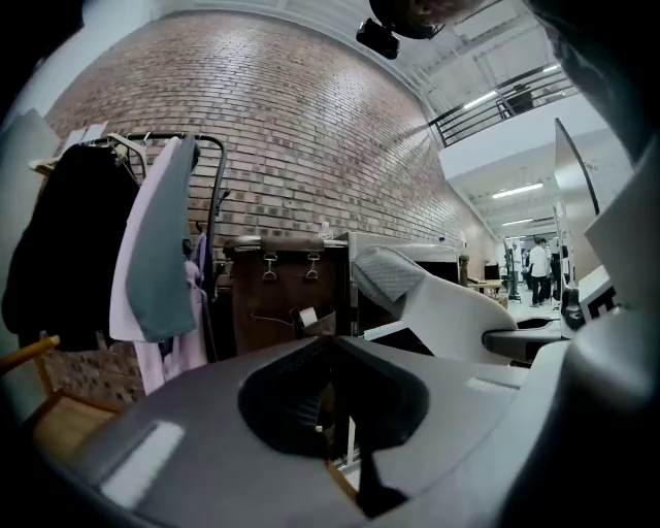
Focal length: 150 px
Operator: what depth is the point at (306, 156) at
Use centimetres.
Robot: It's roughly 89.7 cm from the lens.
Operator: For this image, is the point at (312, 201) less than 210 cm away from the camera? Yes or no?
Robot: yes
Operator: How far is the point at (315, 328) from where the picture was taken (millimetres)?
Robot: Its depth is about 338 mm.
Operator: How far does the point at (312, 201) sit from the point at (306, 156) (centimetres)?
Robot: Straight line: 33.0 cm.
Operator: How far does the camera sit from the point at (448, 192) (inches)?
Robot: The depth is 84.7 in.
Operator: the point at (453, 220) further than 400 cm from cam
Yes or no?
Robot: no
